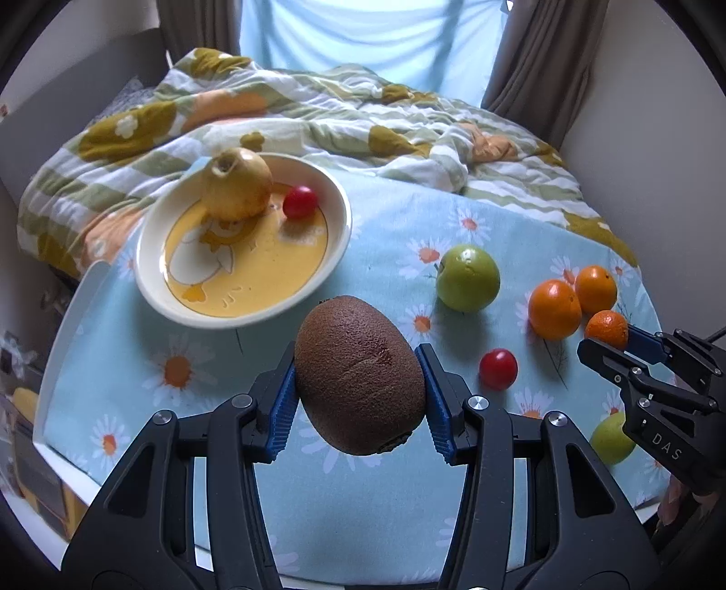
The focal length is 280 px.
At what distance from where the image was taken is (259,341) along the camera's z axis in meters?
0.198

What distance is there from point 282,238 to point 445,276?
0.144 meters

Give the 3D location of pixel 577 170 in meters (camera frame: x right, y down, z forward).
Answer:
(0.978, -0.483, 0.913)

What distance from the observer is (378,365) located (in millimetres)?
90

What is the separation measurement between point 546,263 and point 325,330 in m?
0.297

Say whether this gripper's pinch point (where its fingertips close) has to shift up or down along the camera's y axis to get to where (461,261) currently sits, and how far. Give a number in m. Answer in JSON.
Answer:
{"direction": "up", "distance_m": 0.047}

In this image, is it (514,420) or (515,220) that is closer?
(514,420)

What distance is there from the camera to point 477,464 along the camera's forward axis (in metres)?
0.053

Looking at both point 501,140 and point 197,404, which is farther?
point 501,140

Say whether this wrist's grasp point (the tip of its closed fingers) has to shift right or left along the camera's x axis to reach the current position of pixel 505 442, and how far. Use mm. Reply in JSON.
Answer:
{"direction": "right", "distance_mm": 39}

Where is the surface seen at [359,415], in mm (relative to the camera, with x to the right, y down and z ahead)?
(0, 45, 84)

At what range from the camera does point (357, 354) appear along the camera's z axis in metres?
0.092

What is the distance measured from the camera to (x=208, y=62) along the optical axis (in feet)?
2.186

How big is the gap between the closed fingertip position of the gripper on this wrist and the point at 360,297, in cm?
10.1

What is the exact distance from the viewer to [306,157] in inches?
24.53

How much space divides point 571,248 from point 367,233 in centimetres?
28.8

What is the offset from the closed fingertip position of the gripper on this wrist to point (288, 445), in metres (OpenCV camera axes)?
(-0.048, 0.078, 0.028)

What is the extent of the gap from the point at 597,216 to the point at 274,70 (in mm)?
1414

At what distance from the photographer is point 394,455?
0.163 meters

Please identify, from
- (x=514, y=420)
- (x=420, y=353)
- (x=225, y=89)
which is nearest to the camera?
(x=514, y=420)

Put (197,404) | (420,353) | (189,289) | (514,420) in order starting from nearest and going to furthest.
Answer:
(514,420) → (420,353) → (197,404) → (189,289)

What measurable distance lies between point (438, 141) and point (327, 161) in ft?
0.997

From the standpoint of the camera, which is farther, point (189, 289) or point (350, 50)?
point (350, 50)

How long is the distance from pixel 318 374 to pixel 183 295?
17.3 centimetres

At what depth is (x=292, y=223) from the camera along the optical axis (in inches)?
10.07

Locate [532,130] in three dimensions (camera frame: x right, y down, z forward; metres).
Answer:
(0.888, -0.761, 1.095)

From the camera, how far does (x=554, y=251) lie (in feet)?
0.969
